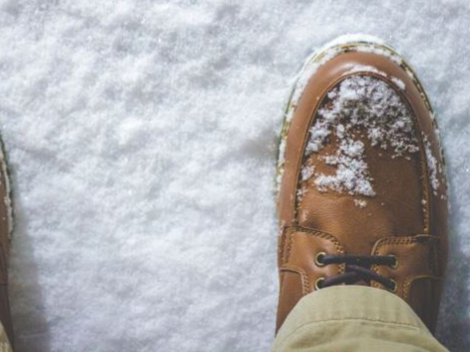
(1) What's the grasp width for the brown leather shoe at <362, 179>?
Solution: roughly 10.7 cm
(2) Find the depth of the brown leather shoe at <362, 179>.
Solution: roughly 49.0 cm
